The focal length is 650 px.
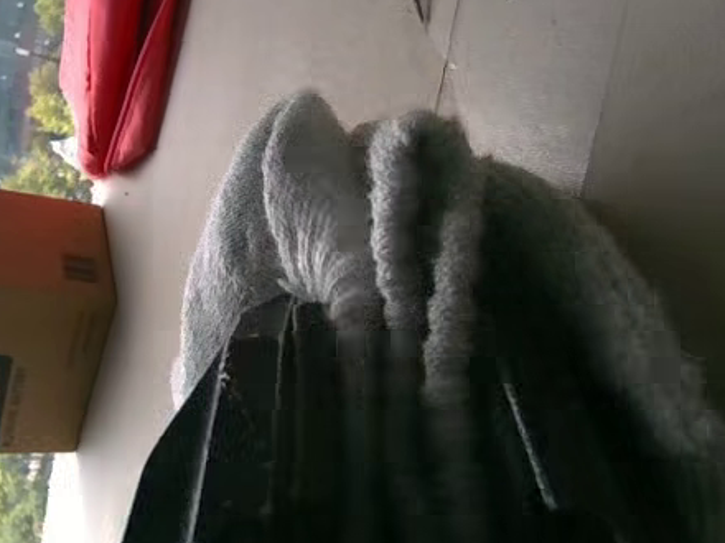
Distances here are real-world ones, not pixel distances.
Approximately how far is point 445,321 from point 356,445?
0.016 metres

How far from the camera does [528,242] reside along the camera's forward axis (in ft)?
0.261

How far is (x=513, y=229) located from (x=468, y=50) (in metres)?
0.062

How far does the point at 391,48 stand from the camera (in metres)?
0.154

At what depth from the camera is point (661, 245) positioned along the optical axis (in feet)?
0.280

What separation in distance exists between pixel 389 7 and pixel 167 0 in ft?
0.638

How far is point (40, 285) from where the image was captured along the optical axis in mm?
368

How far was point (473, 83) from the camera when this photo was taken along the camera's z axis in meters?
0.127

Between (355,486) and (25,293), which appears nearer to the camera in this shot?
(355,486)

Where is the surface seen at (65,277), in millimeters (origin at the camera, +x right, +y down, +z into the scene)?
(-180, 3, 381)

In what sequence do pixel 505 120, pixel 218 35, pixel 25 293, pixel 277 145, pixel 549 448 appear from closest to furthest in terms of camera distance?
pixel 549 448 < pixel 277 145 < pixel 505 120 < pixel 218 35 < pixel 25 293

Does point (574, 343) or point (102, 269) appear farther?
point (102, 269)

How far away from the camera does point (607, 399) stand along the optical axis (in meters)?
0.069

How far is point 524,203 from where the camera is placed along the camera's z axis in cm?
8.3

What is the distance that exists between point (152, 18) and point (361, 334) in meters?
0.298

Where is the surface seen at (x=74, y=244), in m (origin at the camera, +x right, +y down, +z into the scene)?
(-0.186, -0.018, 0.408)

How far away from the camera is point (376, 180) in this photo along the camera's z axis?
82 mm

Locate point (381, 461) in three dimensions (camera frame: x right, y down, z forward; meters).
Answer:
(0.002, 0.019, 0.066)

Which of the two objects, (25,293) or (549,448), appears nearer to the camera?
(549,448)

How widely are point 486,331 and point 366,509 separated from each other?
0.074 ft

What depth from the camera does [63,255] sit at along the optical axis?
39.5 cm

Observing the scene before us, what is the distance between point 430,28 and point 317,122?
0.060 m

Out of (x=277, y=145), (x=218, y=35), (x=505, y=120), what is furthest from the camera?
(x=218, y=35)
